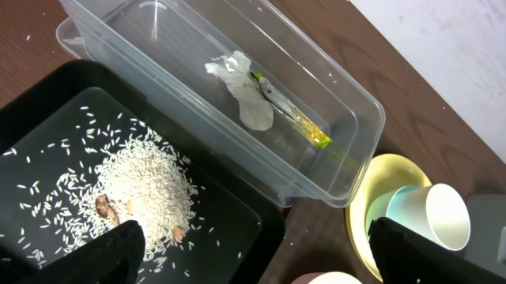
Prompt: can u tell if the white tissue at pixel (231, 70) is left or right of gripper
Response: For the white tissue at pixel (231, 70), it's left.

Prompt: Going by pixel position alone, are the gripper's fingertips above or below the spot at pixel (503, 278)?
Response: In the photo, the gripper's fingertips are above the spot at pixel (503, 278).

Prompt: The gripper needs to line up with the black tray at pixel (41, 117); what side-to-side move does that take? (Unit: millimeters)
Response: About 203 mm to the left, I think.

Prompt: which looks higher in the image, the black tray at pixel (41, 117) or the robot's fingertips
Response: The black tray at pixel (41, 117) is higher in the image.

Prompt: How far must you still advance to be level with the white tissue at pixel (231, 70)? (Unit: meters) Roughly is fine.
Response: Approx. 0.24 m.

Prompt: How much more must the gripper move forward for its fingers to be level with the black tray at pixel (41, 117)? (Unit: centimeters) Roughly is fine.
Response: Still 16 cm.

